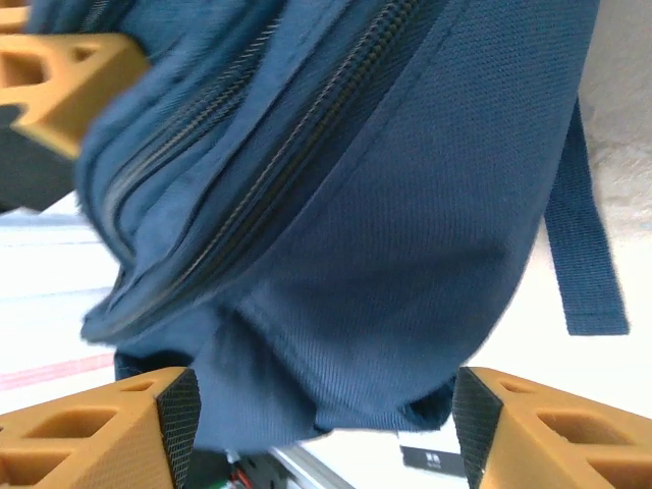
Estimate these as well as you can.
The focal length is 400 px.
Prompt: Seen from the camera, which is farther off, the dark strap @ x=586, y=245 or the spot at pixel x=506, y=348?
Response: the spot at pixel x=506, y=348

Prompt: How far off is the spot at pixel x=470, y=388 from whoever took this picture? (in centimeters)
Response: 8.6 centimeters

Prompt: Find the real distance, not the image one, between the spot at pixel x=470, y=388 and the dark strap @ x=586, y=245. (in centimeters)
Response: 13.3 centimeters

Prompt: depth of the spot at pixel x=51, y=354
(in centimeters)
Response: 58.6 centimeters

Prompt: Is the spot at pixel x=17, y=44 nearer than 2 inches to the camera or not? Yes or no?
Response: no

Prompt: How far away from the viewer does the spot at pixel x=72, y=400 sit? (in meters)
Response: 0.073 meters

